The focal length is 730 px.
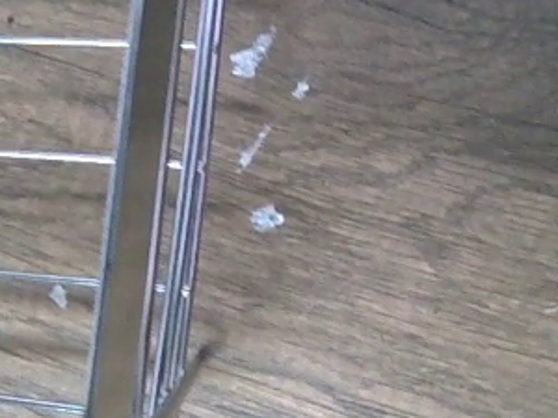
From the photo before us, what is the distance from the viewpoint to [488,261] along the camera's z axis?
18.7cm

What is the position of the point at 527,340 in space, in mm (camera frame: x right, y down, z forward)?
(62, 33, 184)

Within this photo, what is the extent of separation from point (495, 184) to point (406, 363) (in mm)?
51

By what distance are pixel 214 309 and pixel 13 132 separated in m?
0.080

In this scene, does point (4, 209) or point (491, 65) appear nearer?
point (491, 65)

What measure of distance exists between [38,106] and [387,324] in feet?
0.386

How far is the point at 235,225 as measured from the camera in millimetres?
198

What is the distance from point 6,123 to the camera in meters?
0.212

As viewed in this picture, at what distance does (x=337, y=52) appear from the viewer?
197 mm

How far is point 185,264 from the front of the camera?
193mm

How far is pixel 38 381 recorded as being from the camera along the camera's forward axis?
0.204m

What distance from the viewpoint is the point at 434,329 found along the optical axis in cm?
18.8

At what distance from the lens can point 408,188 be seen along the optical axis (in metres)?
0.191

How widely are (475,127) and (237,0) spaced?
0.244 ft

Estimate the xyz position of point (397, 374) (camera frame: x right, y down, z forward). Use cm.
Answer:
(3.0, 4.2, 18.8)

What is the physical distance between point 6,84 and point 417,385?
0.476ft

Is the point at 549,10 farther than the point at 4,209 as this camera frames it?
No

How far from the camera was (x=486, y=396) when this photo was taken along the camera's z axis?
0.184 meters

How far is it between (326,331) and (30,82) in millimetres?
112

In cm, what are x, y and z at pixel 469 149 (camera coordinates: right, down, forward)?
(5.0, -1.6, 18.9)
